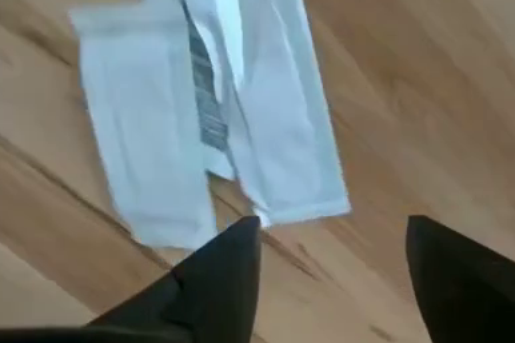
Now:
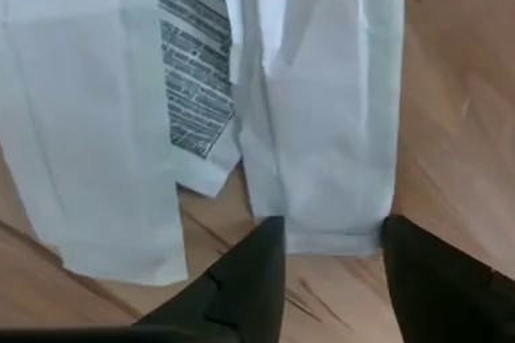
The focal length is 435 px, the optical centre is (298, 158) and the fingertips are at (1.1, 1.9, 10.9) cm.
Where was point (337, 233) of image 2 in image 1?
[310, 202]
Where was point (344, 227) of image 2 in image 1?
[313, 197]
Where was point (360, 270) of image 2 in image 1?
[342, 233]
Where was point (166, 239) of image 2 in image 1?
[201, 210]
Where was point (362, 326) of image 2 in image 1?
[349, 285]
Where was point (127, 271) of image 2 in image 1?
[175, 237]
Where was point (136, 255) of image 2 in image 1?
[182, 223]
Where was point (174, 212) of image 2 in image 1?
[205, 191]
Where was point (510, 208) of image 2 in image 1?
[444, 175]
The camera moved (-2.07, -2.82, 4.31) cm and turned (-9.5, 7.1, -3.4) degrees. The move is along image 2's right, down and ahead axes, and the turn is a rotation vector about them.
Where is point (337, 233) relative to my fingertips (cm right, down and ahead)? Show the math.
Match in image 1: (310, 202)
Lens distortion: small
Corrected for the turn = (310, 202) rotated by (9.5, -7.1, 3.4) degrees = (255, 129)
Parallax in y = 129 - 233 = -104 px
Pixels from centre = 129 - 158 = -29 px
Depth = (focal length · move down - pixels from centre · move ahead) / parallax = (435 · (-2.82) - (-29) · 4.31) / (-104) = (-1226.7 - (-124.99)) / (-104) = -1101.71 / (-104) = 10.6 cm
Right of the camera = (x - centre x) · depth / focal length = (337 - 298) · 10.6 / 435 = 1.0 cm
Down from the camera = (y - centre y) · depth / focal length = (233 - 158) · 10.6 / 435 = 1.8 cm
Offset = (right, down, depth) - fingertips = (1.0, 1.8, 10.6) - (1.1, 1.9, 10.9) = (-0.1, -0.1, -0.3) cm
Between the fingers? yes
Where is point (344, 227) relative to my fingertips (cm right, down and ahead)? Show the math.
Match in image 1: (313, 197)
Lens distortion: small
Corrected for the turn = (313, 197) rotated by (9.5, -7.1, 3.4) degrees = (259, 124)
Parallax in y = 124 - 227 = -103 px
Pixels from centre = 124 - 158 = -34 px
Depth = (focal length · move down - pixels from centre · move ahead) / parallax = (435 · (-2.82) - (-34) · 4.31) / (-103) = (-1226.7 - (-146.54)) / (-103) = -1080.16 / (-103) = 10.5 cm
Right of the camera = (x - centre x) · depth / focal length = (344 - 298) · 10.5 / 435 = 1.1 cm
Down from the camera = (y - centre y) · depth / focal length = (227 - 158) · 10.5 / 435 = 1.7 cm
Offset = (right, down, depth) - fingertips = (1.1, 1.7, 10.5) - (1.1, 1.9, 10.9) = (0.0, -0.2, -0.4) cm
Between the fingers? yes
